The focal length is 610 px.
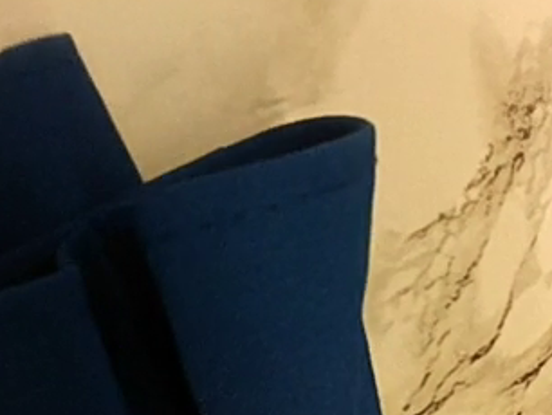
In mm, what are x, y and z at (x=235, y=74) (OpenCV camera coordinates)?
(-7, -23, 102)

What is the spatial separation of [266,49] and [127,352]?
5.6 centimetres

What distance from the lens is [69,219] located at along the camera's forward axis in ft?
0.28

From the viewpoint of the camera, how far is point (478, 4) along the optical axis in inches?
4.91

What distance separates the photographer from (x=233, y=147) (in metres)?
0.10

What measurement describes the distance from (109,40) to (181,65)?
0.50 inches

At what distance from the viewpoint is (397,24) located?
0.12 meters

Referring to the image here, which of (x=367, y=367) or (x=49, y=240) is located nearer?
(x=49, y=240)

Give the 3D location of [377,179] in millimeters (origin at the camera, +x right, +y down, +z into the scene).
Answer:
(19, -5, 112)

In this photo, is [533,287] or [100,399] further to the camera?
[533,287]

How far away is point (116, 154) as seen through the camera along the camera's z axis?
9.1 centimetres

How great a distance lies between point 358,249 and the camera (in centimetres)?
10.2

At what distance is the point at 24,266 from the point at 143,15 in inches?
1.76

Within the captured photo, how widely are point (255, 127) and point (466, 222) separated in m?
0.05

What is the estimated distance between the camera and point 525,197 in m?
0.13

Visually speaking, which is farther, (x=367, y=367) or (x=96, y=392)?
(x=367, y=367)

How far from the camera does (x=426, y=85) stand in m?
0.12

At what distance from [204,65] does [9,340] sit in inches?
2.11

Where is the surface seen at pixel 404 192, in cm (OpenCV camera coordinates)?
(2.5, -0.3, 11.4)

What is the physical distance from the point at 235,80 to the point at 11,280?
0.05m

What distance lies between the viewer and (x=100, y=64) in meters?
0.09
